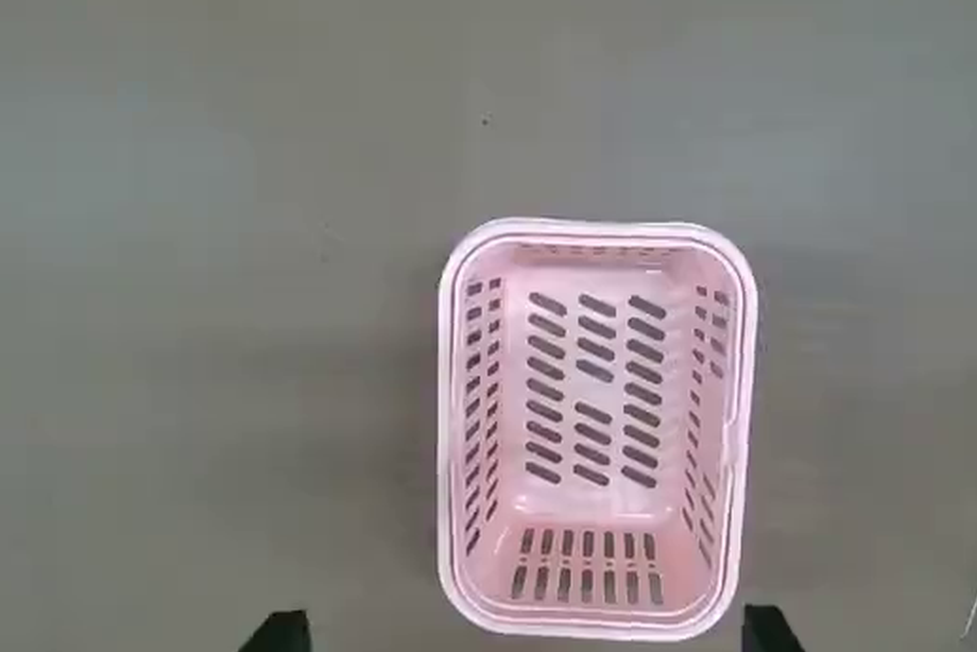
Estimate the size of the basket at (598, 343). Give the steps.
Real size ≈ 26.8 cm
Opposite edges: (588, 636), (600, 224)
Apparent size = √((600 - 588)² + (636 - 224)²) = 412 px
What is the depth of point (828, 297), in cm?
59.9
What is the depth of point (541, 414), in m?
0.62
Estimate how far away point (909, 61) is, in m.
0.57
